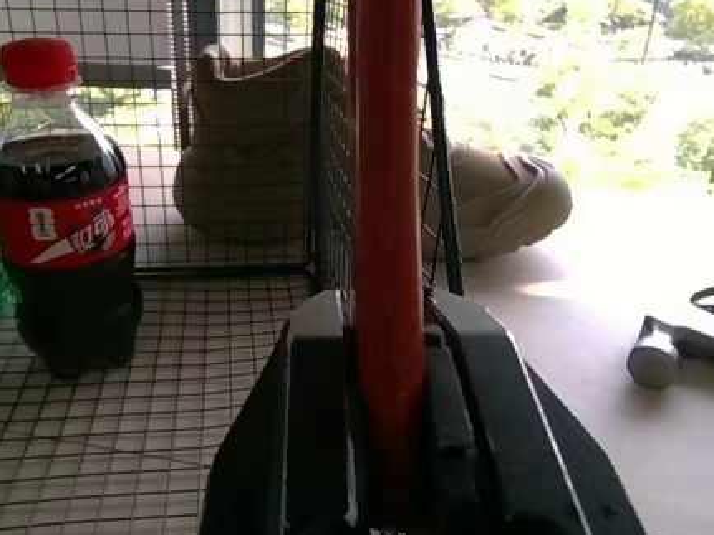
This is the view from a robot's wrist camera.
(1) So how far away from us is pixel (310, 348) in this picture (metres)? Reply in plain English.
Solution: That's 0.075 m.
(2) Guess how far pixel (650, 356) is from the lens. In metres, please. Reply in plain English.
Solution: The camera is 0.360 m from pixel (650, 356).
(3) Pick the nearer of pixel (680, 355) and pixel (115, 337). Reply in plain English.
Solution: The nearer one is pixel (115, 337).
(4) Distance, pixel (115, 337) to pixel (115, 204) (metres)? Reply in plain English.
Solution: It comes to 0.065 m.
(5) Looking at this photo, what's the depth of pixel (371, 141) (metres)? Reply in plain English.
Solution: Looks like 0.065 m.
